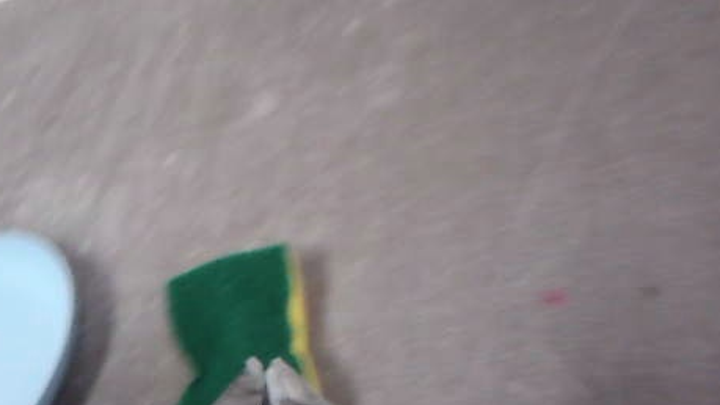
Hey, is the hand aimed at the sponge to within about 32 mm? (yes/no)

No.

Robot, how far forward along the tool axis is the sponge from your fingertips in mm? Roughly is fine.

To be level with the sponge, the gripper must still advance 188 mm.

